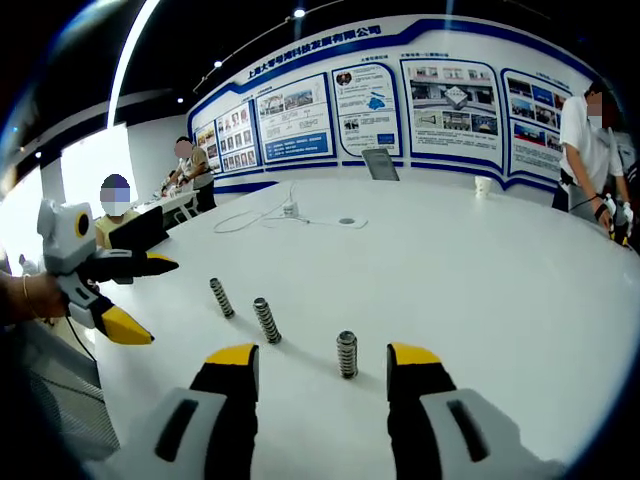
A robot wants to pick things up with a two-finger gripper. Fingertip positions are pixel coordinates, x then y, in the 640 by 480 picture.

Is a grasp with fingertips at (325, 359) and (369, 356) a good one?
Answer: Yes

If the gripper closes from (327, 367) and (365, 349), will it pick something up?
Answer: Yes

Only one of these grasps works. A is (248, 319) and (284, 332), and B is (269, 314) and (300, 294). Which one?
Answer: A

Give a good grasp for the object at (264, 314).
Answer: [[251, 329], [284, 317]]

